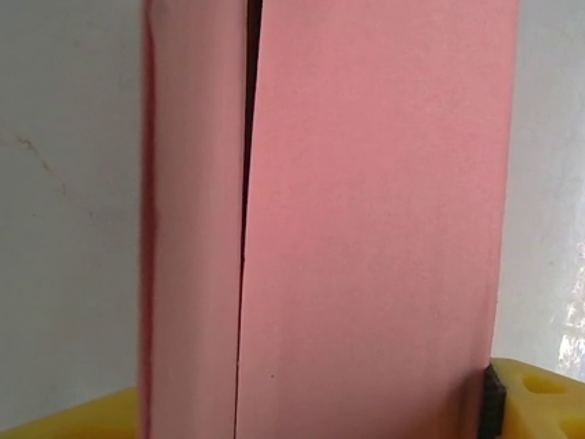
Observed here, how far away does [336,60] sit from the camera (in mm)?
64

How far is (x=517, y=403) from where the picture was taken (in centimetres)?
7.2

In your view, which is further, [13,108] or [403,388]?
[13,108]

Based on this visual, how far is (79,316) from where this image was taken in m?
0.188

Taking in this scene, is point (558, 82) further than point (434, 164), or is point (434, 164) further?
point (558, 82)

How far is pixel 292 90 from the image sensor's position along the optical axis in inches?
2.53

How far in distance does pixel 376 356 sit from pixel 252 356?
0.015 m

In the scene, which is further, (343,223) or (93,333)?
(93,333)

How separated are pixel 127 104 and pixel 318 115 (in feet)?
0.439

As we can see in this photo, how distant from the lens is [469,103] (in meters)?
0.068

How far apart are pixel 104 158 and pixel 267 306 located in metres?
0.135

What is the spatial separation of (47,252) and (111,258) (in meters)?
0.021

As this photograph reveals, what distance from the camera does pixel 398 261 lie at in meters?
0.067

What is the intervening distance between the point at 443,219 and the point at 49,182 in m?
0.155

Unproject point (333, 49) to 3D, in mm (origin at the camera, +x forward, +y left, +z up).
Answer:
(64, -5, 20)

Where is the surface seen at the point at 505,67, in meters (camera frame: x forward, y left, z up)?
(0.069, -0.028, 0.020)

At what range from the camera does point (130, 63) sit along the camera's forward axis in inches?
7.17

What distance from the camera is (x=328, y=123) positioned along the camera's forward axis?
0.065m

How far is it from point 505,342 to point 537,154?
65 millimetres

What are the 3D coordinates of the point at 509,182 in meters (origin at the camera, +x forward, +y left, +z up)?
(0.178, -0.074, 0.013)

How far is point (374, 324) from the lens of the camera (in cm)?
6.8
